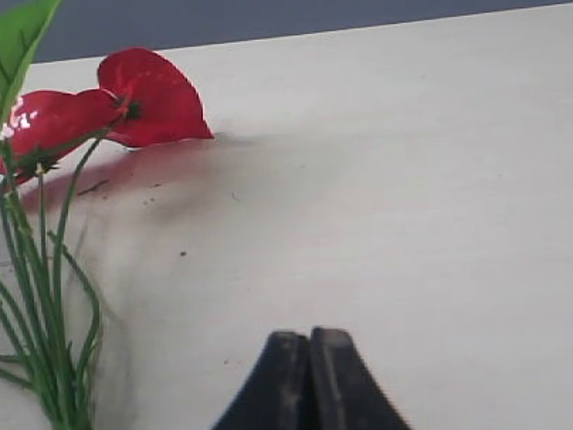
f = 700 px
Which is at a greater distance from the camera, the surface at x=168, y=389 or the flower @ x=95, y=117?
The flower @ x=95, y=117

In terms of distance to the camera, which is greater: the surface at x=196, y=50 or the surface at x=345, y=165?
The surface at x=196, y=50

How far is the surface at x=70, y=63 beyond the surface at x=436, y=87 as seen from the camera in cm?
About 11.6 cm

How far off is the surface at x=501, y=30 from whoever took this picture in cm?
About 63.1 cm

